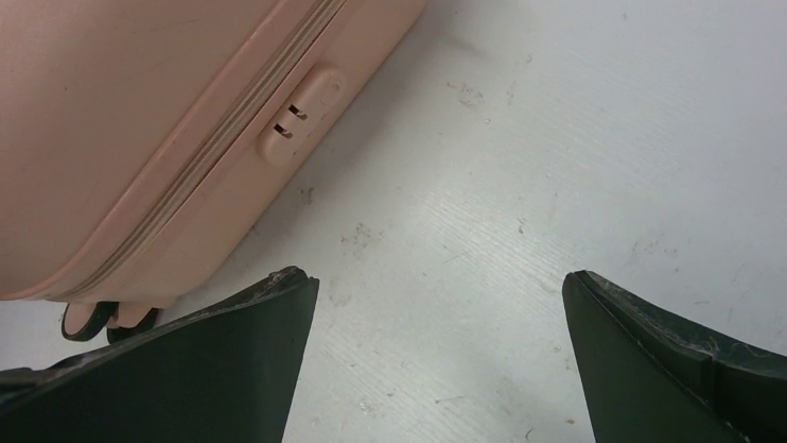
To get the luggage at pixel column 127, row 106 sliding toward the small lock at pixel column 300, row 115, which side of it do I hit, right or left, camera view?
Left

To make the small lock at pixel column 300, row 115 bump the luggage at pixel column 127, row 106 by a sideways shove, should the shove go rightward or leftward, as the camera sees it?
Leftward

